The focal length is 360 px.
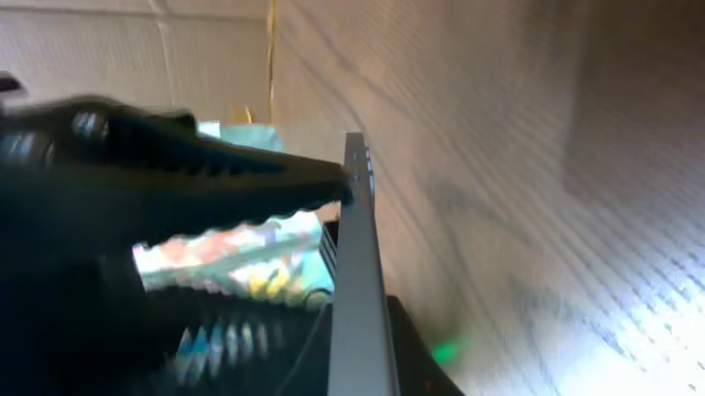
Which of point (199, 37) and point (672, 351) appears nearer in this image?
point (672, 351)

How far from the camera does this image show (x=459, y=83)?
236 mm

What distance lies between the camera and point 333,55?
0.415 metres

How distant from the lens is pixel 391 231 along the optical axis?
0.352m

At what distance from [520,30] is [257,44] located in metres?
0.559

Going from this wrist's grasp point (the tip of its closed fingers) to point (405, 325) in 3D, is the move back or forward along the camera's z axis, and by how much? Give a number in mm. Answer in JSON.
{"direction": "back", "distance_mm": 17}

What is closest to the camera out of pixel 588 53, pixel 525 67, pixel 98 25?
pixel 588 53

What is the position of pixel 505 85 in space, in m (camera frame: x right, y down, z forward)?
(0.089, -0.063, 0.203)

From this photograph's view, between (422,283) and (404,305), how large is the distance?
0.048 meters

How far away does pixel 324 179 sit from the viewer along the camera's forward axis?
122 millimetres

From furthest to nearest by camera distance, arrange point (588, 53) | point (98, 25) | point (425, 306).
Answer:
point (98, 25), point (425, 306), point (588, 53)

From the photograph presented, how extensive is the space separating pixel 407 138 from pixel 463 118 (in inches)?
2.75

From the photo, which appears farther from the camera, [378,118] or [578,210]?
[378,118]

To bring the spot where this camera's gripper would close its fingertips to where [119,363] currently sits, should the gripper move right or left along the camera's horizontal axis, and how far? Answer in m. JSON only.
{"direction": "left", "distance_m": 0.067}

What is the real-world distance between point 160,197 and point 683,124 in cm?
18.3

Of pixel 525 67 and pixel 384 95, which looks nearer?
pixel 525 67

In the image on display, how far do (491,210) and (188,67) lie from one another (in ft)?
1.958

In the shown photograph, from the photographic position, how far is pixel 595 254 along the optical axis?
0.170 meters

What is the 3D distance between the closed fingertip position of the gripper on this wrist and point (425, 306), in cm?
24.1

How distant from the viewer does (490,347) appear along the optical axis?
9.74 inches

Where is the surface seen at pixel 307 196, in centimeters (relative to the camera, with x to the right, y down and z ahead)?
(-1.4, 0.0, 11.7)

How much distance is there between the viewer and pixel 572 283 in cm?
18.4

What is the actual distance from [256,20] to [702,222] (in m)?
0.652

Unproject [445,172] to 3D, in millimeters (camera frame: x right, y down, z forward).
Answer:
(71, -18, 263)

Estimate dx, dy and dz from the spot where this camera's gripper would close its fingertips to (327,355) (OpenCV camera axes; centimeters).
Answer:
(-0.4, -0.5, -2.7)

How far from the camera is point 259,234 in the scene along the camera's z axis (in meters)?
1.017

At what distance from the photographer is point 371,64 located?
0.338 metres
